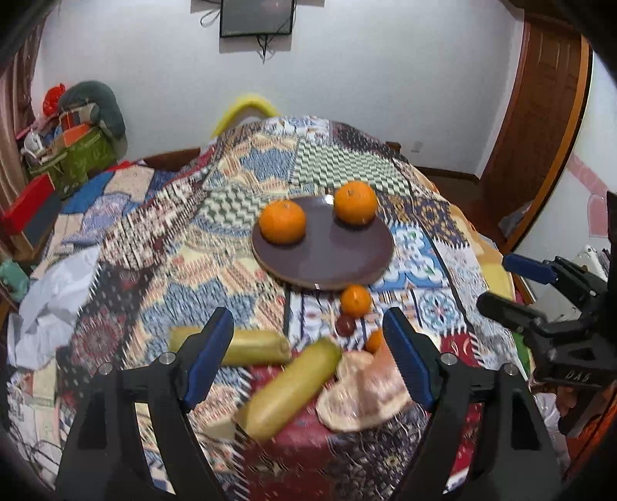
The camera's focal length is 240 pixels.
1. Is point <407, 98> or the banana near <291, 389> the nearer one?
The banana near <291, 389>.
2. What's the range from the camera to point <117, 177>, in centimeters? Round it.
69 centimeters.
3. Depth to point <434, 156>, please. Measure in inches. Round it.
67 inches.
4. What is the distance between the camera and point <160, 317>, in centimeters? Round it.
21 centimeters.
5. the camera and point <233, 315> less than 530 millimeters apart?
Yes.
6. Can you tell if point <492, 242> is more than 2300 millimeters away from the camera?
No.
